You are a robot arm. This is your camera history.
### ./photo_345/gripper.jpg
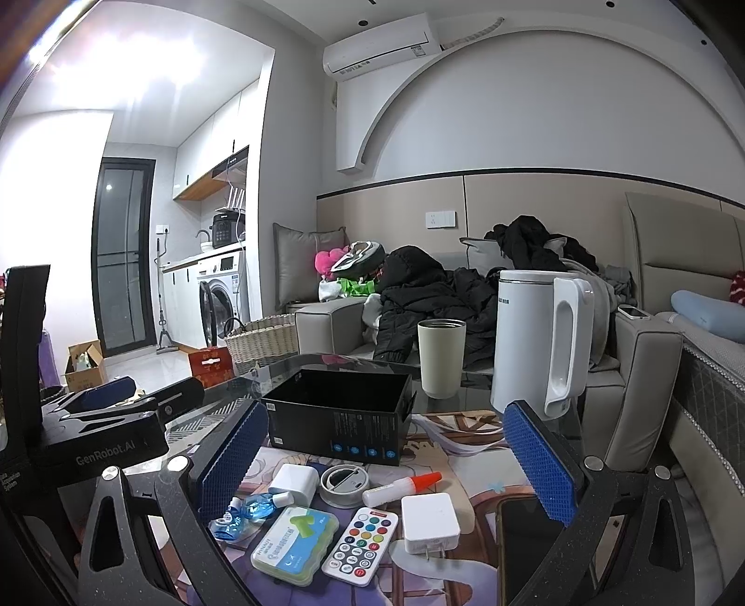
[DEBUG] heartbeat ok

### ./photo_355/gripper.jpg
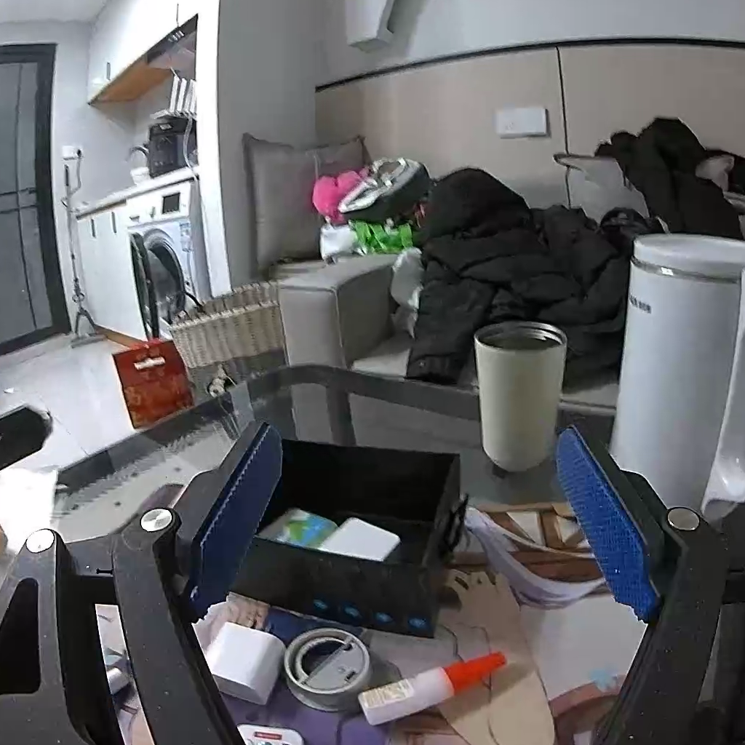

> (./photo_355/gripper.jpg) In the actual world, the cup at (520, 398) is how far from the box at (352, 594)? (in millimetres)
approximately 221mm
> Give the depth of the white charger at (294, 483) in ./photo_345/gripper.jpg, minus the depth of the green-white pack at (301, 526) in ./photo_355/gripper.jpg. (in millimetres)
-71mm
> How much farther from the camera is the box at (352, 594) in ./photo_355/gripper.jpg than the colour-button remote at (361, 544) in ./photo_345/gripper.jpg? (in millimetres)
43mm
